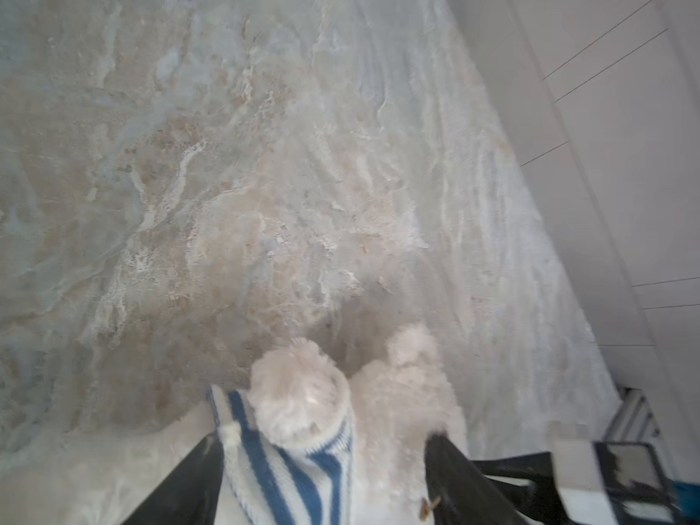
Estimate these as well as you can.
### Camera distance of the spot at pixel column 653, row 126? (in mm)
around 441 mm

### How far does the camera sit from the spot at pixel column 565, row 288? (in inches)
around 20.1 in

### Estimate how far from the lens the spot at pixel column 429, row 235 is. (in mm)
around 373 mm

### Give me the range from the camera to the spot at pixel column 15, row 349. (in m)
around 0.163 m

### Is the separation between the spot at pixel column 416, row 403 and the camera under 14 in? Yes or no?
yes

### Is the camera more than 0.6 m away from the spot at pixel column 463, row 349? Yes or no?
no

